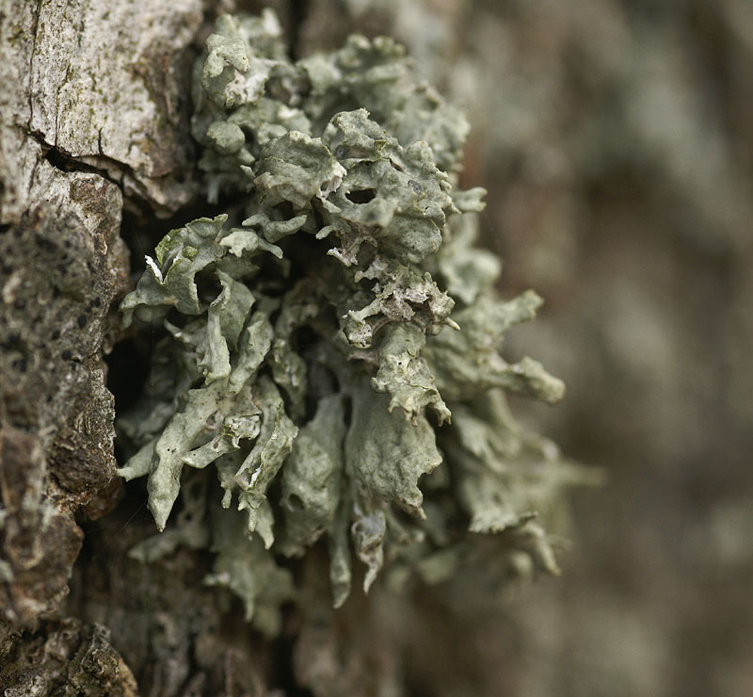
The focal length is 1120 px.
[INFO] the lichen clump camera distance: 9.9cm.
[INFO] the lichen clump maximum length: 5.0cm.
